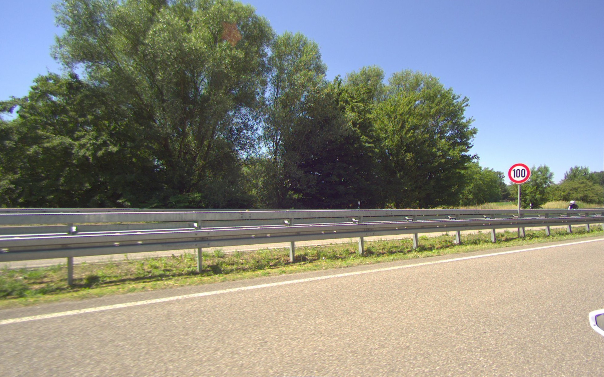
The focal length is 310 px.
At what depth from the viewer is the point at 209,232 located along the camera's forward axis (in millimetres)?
5746

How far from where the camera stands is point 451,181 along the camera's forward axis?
33955mm

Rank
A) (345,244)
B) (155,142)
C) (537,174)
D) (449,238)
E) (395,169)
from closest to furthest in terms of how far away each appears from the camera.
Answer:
(345,244) → (449,238) → (155,142) → (395,169) → (537,174)

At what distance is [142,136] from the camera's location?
1987 centimetres

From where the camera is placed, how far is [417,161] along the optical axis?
31736mm

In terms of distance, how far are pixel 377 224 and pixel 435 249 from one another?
159cm

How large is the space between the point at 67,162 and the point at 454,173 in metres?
33.4

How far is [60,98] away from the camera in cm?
2064

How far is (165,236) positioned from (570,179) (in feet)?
252

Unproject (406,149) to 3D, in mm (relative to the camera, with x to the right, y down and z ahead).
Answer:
(11249, -4389, 34097)

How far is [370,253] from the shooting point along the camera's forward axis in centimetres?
752

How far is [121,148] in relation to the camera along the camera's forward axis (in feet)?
60.0

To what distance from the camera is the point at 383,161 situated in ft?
104

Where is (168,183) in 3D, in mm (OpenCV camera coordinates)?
(-9427, -469, 21529)

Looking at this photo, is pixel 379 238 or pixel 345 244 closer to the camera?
pixel 345 244

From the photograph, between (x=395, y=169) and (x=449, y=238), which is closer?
(x=449, y=238)

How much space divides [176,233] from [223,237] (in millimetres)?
823

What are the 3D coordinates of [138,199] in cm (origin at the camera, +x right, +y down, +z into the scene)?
(-1015, 49, 1899)

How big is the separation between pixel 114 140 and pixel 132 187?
2.95 metres

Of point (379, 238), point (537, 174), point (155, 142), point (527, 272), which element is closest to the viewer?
point (527, 272)

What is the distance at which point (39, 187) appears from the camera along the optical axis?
1722 centimetres

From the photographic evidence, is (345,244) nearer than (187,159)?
Yes

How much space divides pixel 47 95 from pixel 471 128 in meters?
38.1
